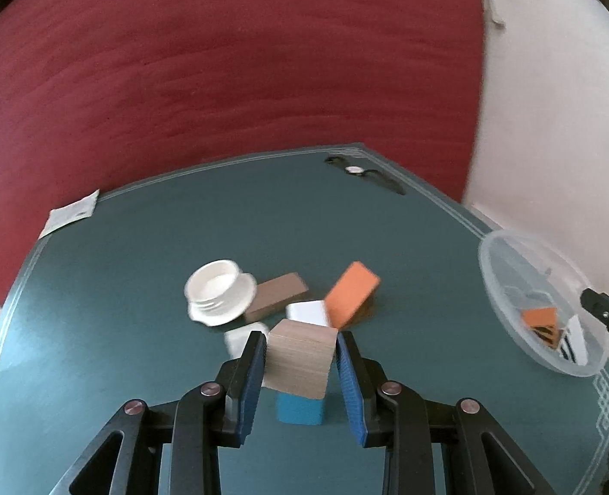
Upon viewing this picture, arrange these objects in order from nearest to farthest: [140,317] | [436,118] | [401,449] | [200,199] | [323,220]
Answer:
[401,449], [140,317], [323,220], [200,199], [436,118]

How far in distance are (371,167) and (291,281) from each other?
1.172 ft

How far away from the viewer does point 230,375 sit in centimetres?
8.5

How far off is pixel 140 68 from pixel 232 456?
0.609 m

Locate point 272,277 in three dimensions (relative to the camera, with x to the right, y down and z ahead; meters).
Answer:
(-0.032, 0.029, 0.263)

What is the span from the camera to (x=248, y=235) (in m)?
0.319

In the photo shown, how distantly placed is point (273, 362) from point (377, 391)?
51 mm

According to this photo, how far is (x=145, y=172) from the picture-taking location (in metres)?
0.481

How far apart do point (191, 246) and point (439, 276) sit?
0.949 feet

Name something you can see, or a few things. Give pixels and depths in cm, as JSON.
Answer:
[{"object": "red quilted cover", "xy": [216, 74], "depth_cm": 43.4}]

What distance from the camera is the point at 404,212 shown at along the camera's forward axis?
370 millimetres

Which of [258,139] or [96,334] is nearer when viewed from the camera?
[96,334]

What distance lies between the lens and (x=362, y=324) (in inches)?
8.57

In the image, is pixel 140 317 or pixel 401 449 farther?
pixel 140 317

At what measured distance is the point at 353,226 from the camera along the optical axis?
336mm

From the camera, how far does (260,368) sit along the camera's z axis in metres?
0.100

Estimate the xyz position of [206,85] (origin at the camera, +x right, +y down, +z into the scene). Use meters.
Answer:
(-0.195, -0.331, 0.440)

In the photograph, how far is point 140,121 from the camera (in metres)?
0.422
